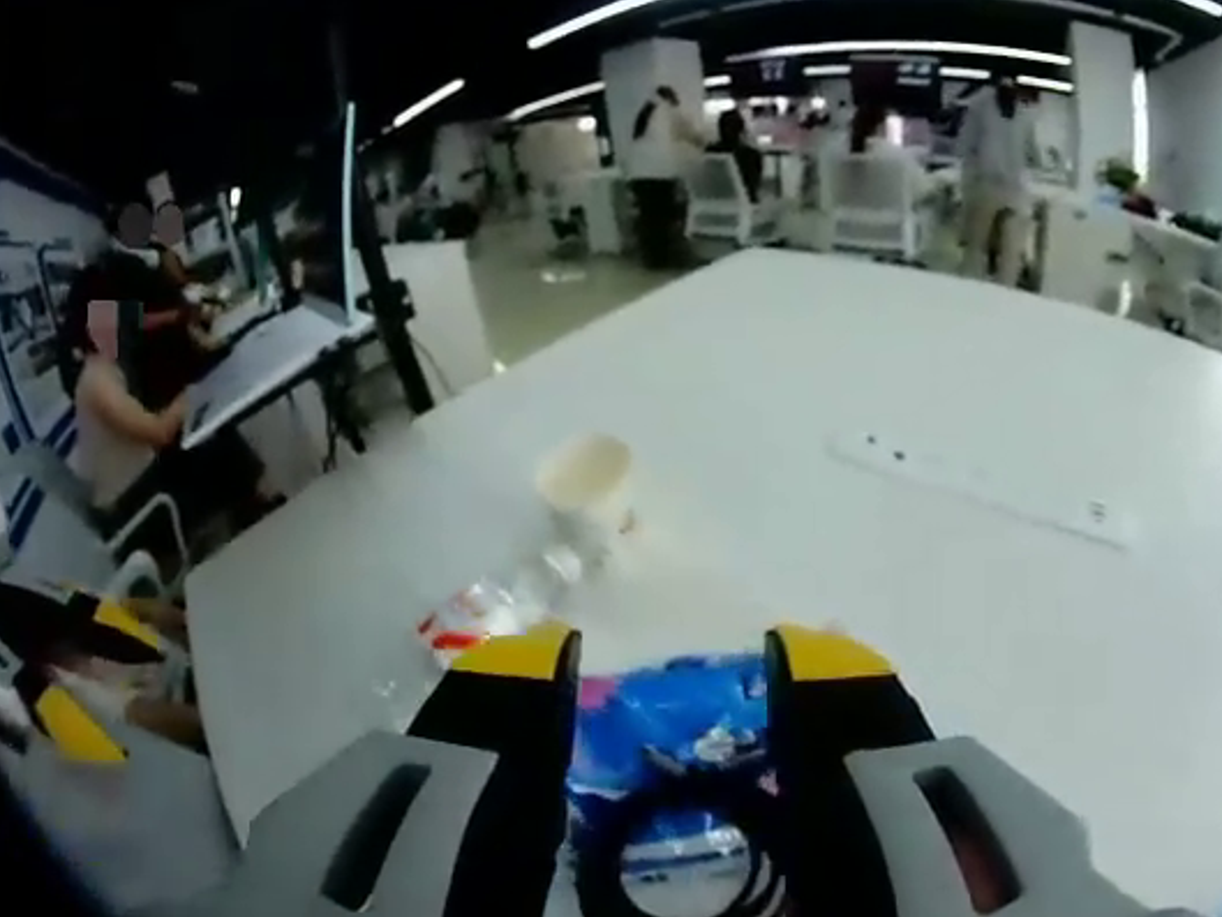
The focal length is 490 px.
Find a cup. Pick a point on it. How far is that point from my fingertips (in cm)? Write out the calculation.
Where the fingertips would meet: at (701, 598), depth ≈ 12.8 cm
Cup: at (583, 481), depth ≈ 32.0 cm
Forward = object depth - fingertip depth = 32.0 - 12.8 = 19.2 cm
Right of the fingertips ≈ -6.3 cm
Down from the fingertips ≈ 0.0 cm
Total distance = √(forward² + right² + down²) = √(19.2² + (-6.3)² + 0.0²) = 20.2 cm
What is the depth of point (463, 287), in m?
1.84
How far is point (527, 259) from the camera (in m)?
4.35
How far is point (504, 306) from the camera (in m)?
3.36
